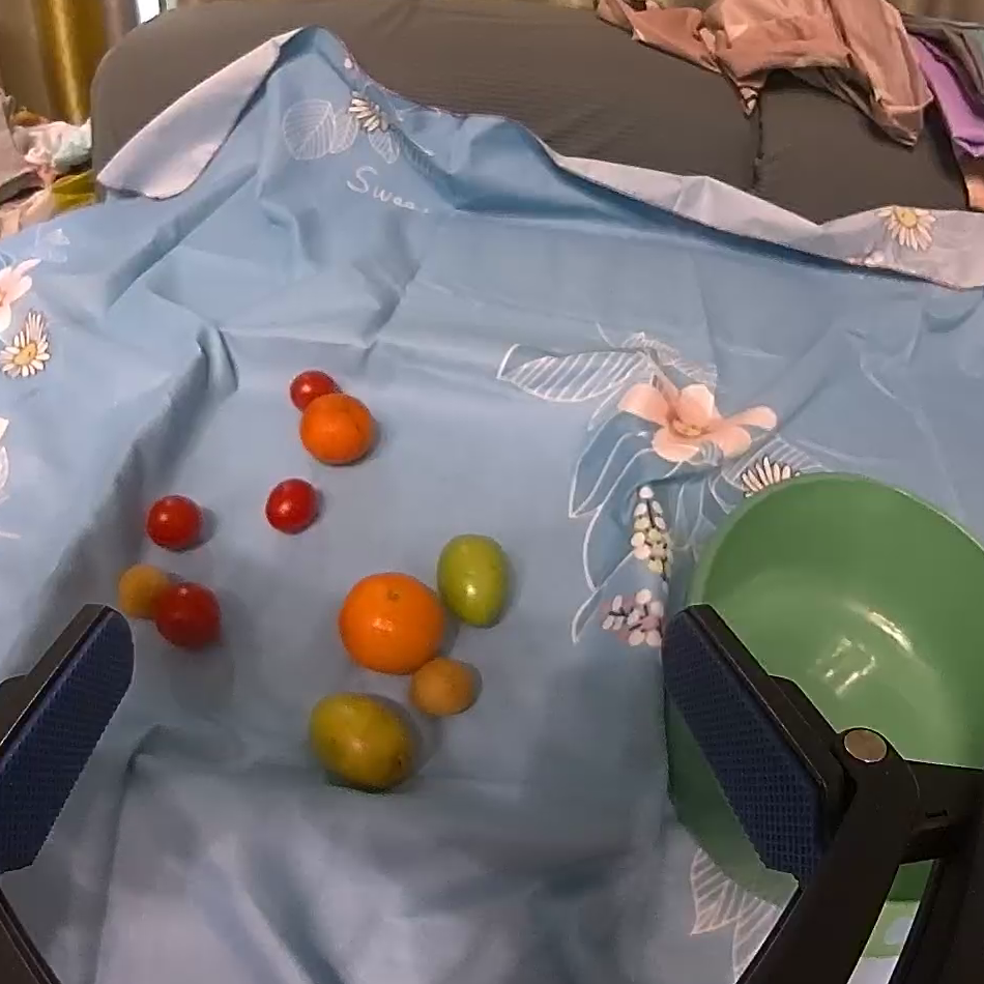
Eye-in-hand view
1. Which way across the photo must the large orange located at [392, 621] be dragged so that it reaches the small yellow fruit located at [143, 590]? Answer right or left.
left
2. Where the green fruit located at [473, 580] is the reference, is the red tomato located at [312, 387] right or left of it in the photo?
left
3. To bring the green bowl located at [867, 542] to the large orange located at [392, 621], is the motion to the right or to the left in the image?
left
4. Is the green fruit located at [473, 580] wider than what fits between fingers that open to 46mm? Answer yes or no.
no
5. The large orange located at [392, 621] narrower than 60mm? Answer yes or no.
yes
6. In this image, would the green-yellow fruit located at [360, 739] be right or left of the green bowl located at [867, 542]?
left
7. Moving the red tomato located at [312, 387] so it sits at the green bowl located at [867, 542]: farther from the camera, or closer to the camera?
closer
